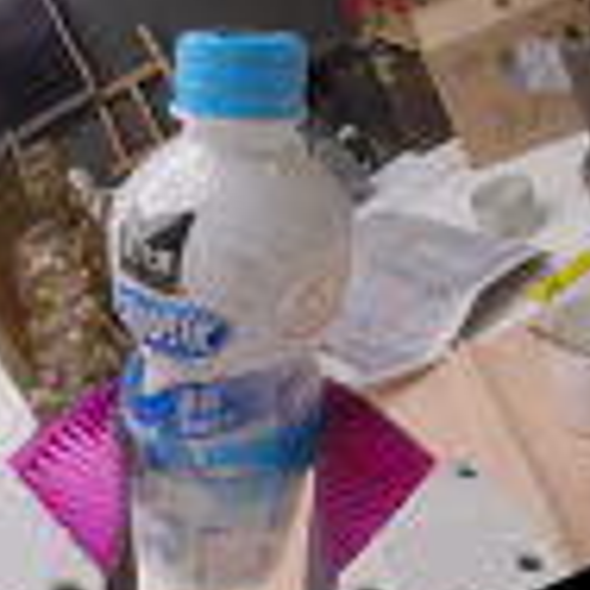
Of the two, the surface at x=3, y=103 and the cardboard box near x=492, y=53, the farther is the surface at x=3, y=103.
The direct distance between the surface at x=568, y=203 and the surface at x=3, y=103 works out to 246.4 centimetres.
In the depth comparison of the surface at x=59, y=116 and the surface at x=40, y=166, the closer one is the surface at x=40, y=166.
The surface at x=47, y=178 and the cardboard box near x=492, y=53 are 69.2 centimetres apart.
The surface at x=568, y=203 is at a depth of 64.0 centimetres.
The surface at x=524, y=15 has a depth from the camera of 69.5 centimetres.
Relative to the camera, the surface at x=47, y=178 sits at a depth of 70.1 centimetres.
The camera sees the surface at x=21, y=373 at a depth of 64.1 centimetres.
